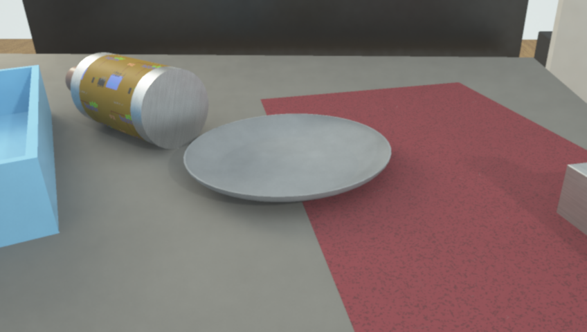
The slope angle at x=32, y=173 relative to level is 90°.
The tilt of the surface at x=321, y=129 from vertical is 67°.
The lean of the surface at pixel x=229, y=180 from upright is 90°.
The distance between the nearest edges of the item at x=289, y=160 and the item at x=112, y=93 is 2.3 centimetres.
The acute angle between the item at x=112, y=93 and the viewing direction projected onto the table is 48°.
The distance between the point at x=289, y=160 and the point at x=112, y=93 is 16.0 centimetres.
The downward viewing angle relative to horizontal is 25°.
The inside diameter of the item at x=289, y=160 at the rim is 15.3 centimetres.
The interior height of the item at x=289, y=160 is 1.3 centimetres.
